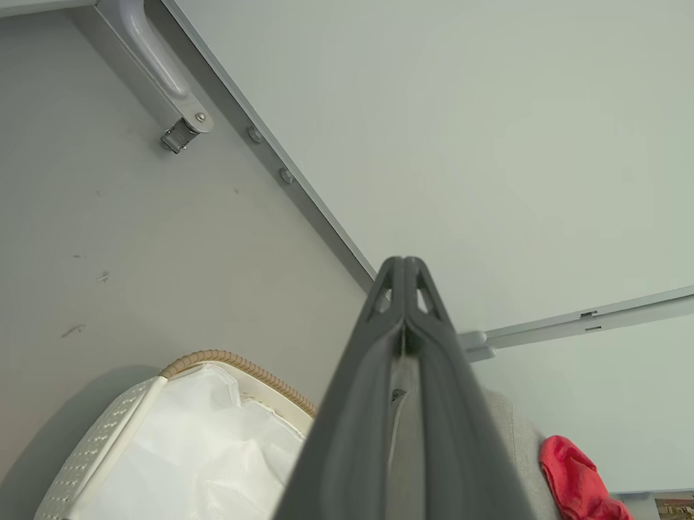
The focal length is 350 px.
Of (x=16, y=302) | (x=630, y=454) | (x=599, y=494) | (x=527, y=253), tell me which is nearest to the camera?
(x=16, y=302)

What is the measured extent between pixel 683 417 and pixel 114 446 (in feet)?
4.51

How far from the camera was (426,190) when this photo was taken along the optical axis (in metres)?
0.71

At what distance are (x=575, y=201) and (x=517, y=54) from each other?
0.953 ft

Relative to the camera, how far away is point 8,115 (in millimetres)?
470

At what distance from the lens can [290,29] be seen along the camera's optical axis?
1.986 feet

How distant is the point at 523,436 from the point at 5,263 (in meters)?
0.78

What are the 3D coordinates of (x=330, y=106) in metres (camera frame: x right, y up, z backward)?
(-0.029, 0.283, -0.664)

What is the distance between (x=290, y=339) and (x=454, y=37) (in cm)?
60.3

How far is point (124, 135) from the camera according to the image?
0.59m

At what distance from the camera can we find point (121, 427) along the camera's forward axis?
1.061ft

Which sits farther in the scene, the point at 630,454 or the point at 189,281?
the point at 630,454

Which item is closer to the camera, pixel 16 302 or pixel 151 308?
pixel 16 302

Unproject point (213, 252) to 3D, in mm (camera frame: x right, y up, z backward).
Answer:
(-229, 13, -644)

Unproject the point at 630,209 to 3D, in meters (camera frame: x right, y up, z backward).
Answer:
(0.537, 0.100, -0.600)

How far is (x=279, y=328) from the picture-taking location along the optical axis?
0.70 meters

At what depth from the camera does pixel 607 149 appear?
55.4cm

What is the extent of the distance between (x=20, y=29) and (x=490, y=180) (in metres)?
0.76

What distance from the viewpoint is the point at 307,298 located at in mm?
784

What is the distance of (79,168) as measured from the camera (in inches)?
20.43

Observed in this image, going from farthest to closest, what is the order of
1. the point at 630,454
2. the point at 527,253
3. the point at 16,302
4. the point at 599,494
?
the point at 630,454 → the point at 527,253 → the point at 599,494 → the point at 16,302

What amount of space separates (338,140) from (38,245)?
48.1cm
